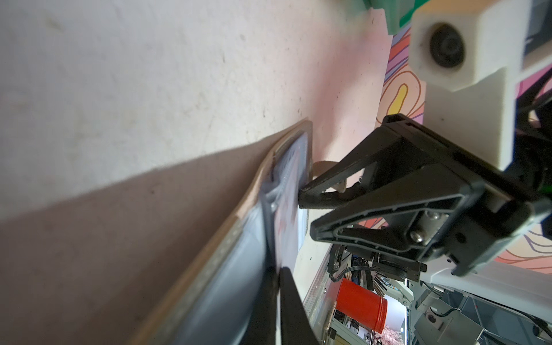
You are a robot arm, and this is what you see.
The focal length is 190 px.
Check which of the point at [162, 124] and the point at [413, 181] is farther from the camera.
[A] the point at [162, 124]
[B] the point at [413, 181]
B
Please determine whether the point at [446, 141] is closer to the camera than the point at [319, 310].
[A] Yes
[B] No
A
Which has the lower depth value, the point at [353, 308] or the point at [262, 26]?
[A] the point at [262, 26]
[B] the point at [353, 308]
A
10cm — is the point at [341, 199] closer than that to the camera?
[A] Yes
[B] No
B
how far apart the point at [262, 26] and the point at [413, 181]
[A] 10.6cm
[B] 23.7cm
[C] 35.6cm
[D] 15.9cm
A
